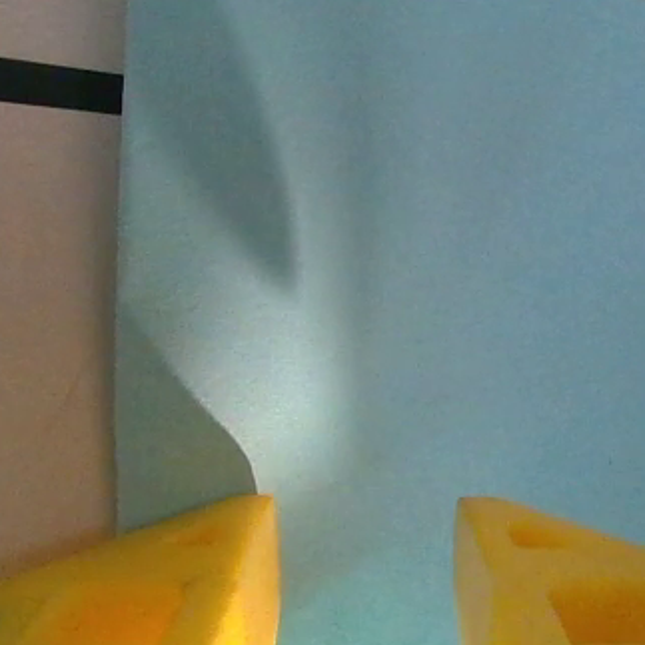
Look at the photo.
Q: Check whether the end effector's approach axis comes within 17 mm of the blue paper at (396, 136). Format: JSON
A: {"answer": false}
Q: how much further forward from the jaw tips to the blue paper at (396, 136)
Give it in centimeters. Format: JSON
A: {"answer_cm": 2.8}
